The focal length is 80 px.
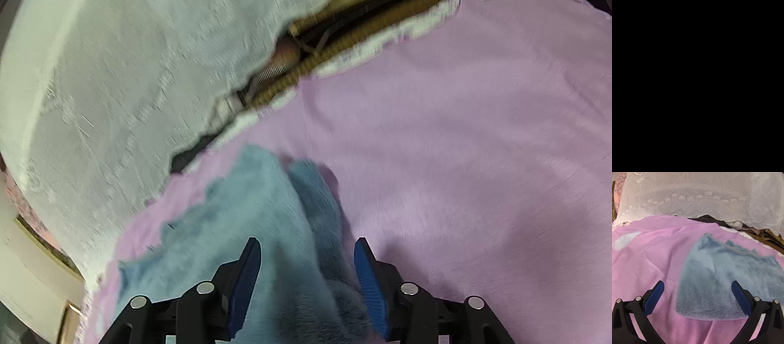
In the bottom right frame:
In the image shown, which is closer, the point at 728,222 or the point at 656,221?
the point at 656,221

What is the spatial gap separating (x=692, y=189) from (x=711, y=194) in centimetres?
13.3

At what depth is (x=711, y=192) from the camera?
0.386 metres

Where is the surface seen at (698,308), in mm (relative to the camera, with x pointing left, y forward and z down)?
(-1, 108, 77)

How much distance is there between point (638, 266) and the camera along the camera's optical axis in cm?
15.5

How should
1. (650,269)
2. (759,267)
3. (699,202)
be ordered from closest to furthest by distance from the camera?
(650,269) < (759,267) < (699,202)

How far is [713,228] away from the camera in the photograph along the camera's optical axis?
36.9 cm

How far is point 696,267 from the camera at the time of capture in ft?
0.486

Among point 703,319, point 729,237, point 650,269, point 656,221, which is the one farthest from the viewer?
point 656,221

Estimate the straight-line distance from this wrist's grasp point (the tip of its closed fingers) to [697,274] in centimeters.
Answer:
1.4

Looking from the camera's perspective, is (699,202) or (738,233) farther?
(699,202)

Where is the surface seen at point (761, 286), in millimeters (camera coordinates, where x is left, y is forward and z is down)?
(-143, 134, 63)

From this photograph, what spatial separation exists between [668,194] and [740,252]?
0.583 meters

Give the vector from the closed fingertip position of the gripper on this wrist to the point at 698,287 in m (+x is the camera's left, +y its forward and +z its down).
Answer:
(-0.002, -0.002, 0.013)

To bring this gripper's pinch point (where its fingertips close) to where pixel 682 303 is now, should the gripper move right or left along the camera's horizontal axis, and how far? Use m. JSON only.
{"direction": "left", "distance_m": 0.022}

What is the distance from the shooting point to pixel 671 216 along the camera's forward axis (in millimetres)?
435

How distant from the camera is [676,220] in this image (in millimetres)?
401

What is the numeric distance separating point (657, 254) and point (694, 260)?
0.112 m

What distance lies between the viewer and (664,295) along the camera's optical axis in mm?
130

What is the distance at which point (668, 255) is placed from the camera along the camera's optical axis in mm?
209

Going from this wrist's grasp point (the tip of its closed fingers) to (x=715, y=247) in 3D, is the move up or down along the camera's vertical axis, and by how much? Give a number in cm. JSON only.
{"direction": "up", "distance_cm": 6.3}

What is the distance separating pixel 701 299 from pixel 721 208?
20.84 inches

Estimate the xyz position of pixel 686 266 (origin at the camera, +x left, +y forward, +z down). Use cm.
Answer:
(2.0, 14.4, 1.5)

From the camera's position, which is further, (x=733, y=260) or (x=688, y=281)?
(x=733, y=260)

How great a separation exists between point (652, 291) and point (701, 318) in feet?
0.271
